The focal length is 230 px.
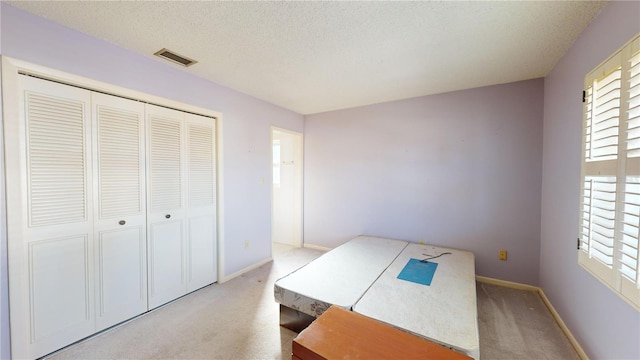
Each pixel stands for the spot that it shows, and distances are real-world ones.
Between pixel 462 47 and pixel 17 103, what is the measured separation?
330 cm

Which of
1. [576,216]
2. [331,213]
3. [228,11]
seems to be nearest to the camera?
[228,11]

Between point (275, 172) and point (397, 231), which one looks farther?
point (275, 172)

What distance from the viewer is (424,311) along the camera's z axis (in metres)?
1.68

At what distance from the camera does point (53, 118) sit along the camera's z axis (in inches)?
66.0

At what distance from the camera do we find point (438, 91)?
3020mm

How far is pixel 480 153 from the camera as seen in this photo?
289cm

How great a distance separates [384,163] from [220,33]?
2601mm

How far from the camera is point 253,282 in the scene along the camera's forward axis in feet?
9.36

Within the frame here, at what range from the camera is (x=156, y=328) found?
200cm

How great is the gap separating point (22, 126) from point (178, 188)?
44.5 inches

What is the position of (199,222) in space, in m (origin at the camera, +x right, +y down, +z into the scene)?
(-1.39, 0.49, 2.68)

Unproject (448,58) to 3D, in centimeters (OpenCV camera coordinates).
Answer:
(120, -114, 217)

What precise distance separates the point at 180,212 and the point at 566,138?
3.76 m

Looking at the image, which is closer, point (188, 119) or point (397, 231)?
point (188, 119)

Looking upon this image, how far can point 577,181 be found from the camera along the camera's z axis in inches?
72.1

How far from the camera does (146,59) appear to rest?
2143 millimetres

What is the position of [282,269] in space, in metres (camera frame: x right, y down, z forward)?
(-0.53, 1.25, 3.25)

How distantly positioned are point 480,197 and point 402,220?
101cm

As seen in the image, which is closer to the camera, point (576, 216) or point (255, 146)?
point (576, 216)

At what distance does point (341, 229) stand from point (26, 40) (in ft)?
12.3

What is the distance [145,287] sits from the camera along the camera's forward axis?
220 centimetres

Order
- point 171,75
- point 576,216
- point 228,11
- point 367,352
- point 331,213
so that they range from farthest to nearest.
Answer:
point 331,213
point 171,75
point 576,216
point 228,11
point 367,352
